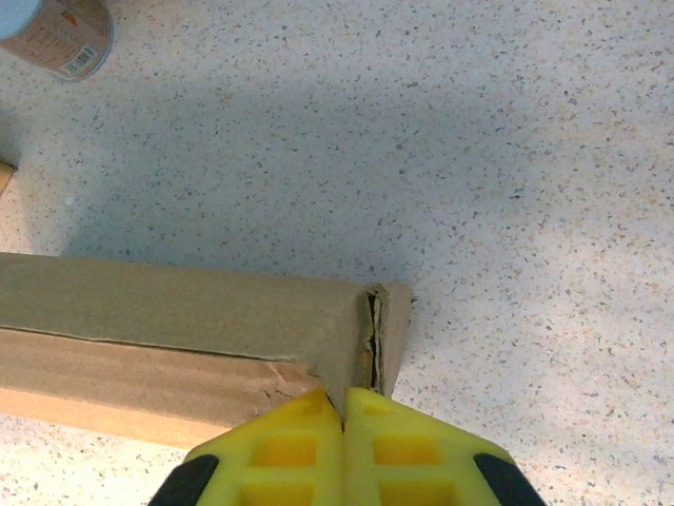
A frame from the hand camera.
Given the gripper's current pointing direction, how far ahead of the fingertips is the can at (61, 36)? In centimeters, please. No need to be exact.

27 cm

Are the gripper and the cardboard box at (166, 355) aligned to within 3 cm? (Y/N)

N

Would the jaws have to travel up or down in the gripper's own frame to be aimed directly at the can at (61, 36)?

up

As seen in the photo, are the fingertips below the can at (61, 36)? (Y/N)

Y

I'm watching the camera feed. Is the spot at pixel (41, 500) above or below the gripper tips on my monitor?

below

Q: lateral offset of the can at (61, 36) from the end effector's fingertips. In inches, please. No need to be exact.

8 in to the left

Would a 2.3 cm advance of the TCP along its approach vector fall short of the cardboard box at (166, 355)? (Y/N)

N

